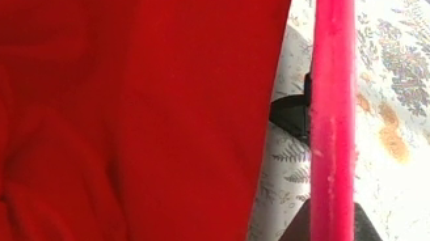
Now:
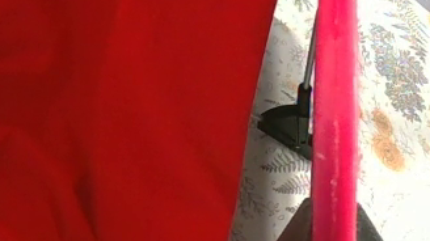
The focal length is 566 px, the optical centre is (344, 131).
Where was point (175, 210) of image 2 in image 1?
[199, 192]
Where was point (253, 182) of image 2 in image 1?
[265, 170]
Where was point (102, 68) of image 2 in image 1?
[134, 57]
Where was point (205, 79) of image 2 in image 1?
[230, 68]
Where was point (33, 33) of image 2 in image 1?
[66, 22]
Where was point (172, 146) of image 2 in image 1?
[198, 131]
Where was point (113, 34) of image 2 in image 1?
[145, 25]
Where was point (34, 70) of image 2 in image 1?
[67, 57]
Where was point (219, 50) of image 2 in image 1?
[244, 41]
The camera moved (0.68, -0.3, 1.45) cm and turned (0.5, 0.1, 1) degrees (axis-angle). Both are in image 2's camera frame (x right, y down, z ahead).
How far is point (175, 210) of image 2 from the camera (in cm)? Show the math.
Same point in image 1: (199, 192)
Lens distortion: small
With the camera's turn undone = (199, 192) rotated by (-0.5, -0.1, -1) degrees = (199, 200)
Parallax in x = 199 − 175 = 24 px
Pixels from centre = 199 − 344 = -145 px
Depth = (focal length × move right − pixels from centre × move ahead) / parallax = (566 × 0.68 − (-145) × 1.45) / 24 = (384.88 − (-210.25)) / 24 = 595.13 / 24 = 24.8 cm
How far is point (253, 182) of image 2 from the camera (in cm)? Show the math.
Same point in image 1: (265, 170)
Lens distortion: small
With the camera's turn undone = (265, 170) rotated by (-0.5, -0.1, -1) degrees = (265, 176)
Parallax in x = 265 − 253 = 12 px
Pixels from centre = 265 − 344 = -79 px
Depth = (focal length × move right − pixels from centre × move ahead) / parallax = (566 × 0.68 − (-79) × 1.45) / 12 = (384.88 − (-114.55)) / 12 = 499.43 / 12 = 41.6 cm
